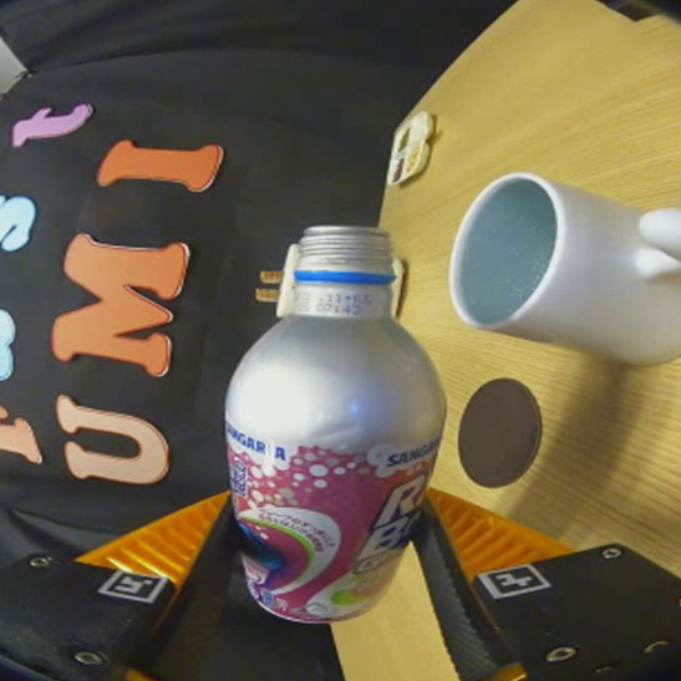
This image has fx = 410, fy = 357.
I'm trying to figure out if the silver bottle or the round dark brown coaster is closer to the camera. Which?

silver bottle

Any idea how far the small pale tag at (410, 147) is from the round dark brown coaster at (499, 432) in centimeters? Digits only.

42.8

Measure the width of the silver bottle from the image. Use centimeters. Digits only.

5.9

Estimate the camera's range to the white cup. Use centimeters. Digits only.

10.6

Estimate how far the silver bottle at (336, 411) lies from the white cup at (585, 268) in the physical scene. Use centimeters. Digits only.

9.4

